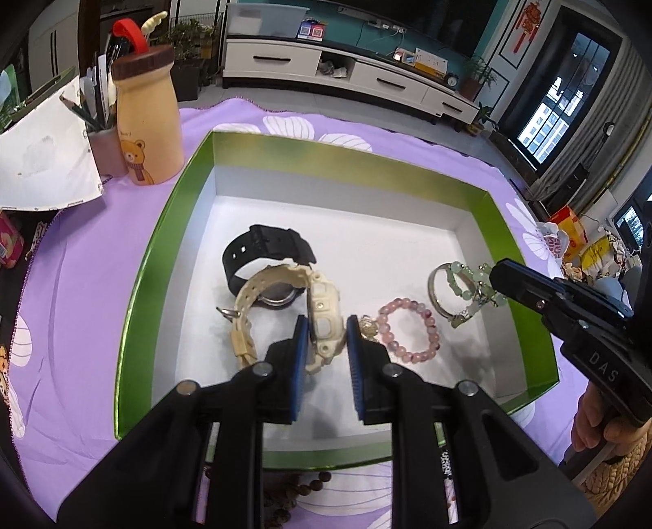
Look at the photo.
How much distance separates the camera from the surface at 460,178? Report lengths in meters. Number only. 0.379
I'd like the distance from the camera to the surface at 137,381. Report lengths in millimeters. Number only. 79
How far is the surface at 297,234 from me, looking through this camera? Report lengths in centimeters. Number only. 14.6
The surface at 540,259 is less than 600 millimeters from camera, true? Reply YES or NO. YES
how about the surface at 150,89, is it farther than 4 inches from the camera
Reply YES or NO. YES
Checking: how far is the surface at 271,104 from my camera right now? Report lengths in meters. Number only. 1.273
